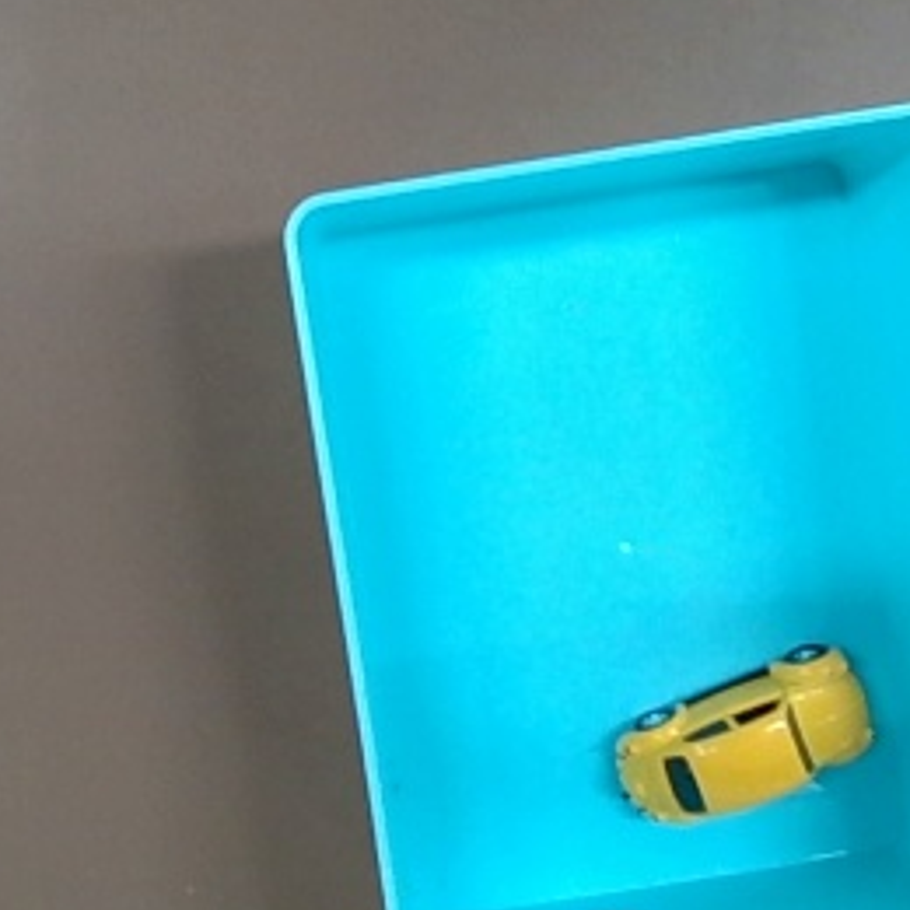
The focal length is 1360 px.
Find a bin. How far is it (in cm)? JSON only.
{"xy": [673, 201], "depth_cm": 55.0}
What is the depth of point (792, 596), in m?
0.571
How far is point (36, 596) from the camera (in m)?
0.571
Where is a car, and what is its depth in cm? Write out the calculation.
Position in the image: (743, 733)
Edges: (626, 798), (863, 693)
Size in the image = √((863 − 626)² + (798 − 693)²) = 259 px
Actual size ≈ 10.6 cm
Depth = focal length × actual size / size in the image = 1360 × 10.6 / 259 = 55.7 cm
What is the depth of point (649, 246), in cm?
55.4
